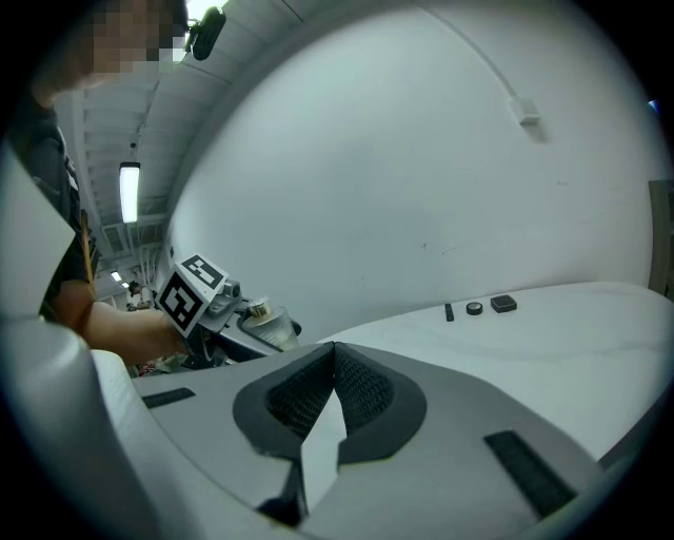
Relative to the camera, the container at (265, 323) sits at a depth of 19 centimetres.
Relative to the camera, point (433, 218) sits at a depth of 45 centimetres.
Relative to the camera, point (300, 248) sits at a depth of 69 centimetres.
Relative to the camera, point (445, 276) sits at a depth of 47 centimetres.
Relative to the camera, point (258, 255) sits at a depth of 83 centimetres.
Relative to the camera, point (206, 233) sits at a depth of 107 centimetres.
